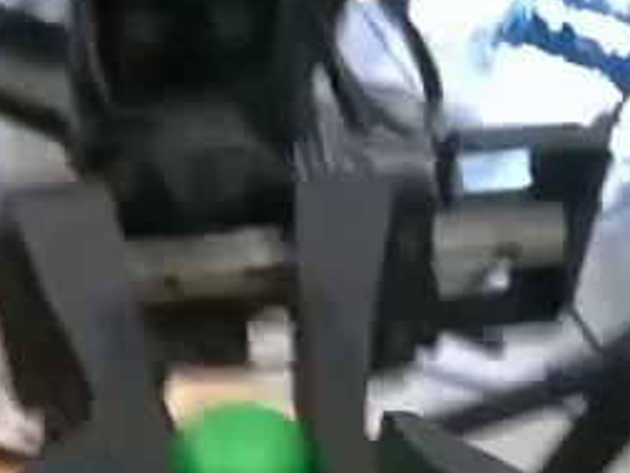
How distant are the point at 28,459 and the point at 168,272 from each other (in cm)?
45.0

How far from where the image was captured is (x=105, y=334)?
0.149 metres

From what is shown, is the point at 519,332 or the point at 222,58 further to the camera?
the point at 519,332

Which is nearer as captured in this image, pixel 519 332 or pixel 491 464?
pixel 491 464

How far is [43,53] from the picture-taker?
902 millimetres

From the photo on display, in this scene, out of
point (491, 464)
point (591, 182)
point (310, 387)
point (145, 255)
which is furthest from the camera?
point (591, 182)

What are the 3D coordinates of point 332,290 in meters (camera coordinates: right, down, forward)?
(0.003, 0.011, 0.159)

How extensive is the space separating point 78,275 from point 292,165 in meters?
0.059

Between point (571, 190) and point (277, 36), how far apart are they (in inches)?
3.17

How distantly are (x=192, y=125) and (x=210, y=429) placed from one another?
3.15 inches

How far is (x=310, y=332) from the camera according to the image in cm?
15.3

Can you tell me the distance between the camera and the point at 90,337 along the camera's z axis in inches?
5.88

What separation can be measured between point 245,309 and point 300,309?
37 millimetres

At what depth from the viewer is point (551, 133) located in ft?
0.667

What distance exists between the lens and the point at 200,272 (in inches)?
7.14

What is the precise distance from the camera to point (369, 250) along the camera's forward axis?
0.166 meters

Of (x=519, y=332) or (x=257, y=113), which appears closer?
(x=257, y=113)

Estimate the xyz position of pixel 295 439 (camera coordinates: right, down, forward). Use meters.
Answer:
(-0.004, 0.034, 0.134)

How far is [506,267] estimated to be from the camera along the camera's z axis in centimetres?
21.5

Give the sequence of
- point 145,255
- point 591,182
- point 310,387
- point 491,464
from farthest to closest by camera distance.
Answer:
point 591,182
point 145,255
point 310,387
point 491,464

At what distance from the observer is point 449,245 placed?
198 mm

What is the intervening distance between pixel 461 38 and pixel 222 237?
215.32 inches

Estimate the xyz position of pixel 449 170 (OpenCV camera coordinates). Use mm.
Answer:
(29, -14, 192)
